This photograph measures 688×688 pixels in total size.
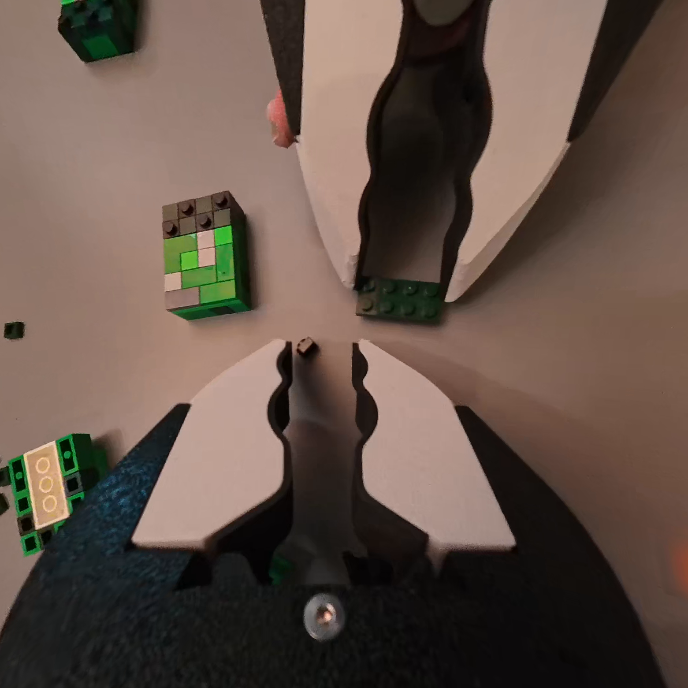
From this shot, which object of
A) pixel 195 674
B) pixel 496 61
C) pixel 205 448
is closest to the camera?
pixel 195 674

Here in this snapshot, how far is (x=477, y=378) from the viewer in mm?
141

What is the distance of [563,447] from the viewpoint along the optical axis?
0.132 m

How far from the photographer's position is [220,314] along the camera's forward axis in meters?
0.159

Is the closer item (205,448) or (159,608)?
(159,608)

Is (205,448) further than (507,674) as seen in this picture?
Yes

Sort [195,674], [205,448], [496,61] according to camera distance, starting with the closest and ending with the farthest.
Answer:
[195,674], [205,448], [496,61]

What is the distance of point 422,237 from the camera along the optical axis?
15.7 cm

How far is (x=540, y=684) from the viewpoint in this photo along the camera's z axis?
0.042m

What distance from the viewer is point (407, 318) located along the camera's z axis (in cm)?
14.3

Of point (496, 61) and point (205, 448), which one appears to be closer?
point (205, 448)

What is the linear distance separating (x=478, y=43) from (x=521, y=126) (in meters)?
0.023

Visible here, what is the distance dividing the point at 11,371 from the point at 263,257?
14.0cm

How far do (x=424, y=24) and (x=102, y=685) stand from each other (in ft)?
0.619

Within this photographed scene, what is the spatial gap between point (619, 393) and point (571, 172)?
0.293 ft

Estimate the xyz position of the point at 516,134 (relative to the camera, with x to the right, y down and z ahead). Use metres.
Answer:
(0.047, -0.057, 0.107)

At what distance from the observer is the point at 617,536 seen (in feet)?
0.405

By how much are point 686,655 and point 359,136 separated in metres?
0.192

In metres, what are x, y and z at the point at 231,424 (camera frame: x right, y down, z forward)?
(-0.028, 0.020, 0.085)

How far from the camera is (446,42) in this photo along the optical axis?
0.480 feet

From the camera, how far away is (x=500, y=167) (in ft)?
0.365

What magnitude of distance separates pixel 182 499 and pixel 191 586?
1.5cm

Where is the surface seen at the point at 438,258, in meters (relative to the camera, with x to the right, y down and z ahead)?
(0.038, -0.034, 0.154)
